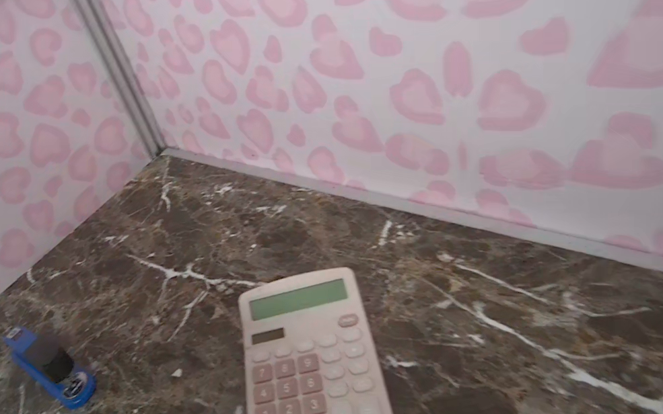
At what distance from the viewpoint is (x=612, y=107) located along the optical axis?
1.405 feet

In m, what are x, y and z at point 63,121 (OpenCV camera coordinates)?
(-0.475, -0.140, 0.716)

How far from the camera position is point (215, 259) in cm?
57.5

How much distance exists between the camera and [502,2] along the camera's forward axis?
1.359ft

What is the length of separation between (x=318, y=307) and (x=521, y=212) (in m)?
0.244

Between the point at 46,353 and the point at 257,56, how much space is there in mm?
421

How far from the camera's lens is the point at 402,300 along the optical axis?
48.0 cm

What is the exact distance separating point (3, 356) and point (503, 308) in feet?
1.903

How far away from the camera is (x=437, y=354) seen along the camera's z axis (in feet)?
1.426

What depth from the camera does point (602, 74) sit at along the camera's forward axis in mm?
415

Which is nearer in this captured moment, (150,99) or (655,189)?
(655,189)

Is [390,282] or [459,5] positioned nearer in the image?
[459,5]

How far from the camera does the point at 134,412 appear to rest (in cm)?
44.0

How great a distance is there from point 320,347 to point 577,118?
297 millimetres

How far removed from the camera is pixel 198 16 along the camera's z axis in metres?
0.604

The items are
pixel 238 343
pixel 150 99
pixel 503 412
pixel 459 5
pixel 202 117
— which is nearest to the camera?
pixel 503 412

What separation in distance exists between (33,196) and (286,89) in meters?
0.479

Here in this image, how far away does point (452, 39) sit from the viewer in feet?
1.491

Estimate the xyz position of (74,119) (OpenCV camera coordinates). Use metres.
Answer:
(-0.463, -0.146, 0.730)

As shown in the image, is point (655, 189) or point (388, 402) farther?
point (655, 189)

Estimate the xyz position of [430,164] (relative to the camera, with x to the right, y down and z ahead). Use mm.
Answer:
(108, -48, 561)

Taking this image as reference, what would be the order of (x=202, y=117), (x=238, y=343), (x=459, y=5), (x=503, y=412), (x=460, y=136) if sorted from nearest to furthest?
(x=503, y=412), (x=459, y=5), (x=238, y=343), (x=460, y=136), (x=202, y=117)

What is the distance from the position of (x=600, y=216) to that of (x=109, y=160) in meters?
0.751
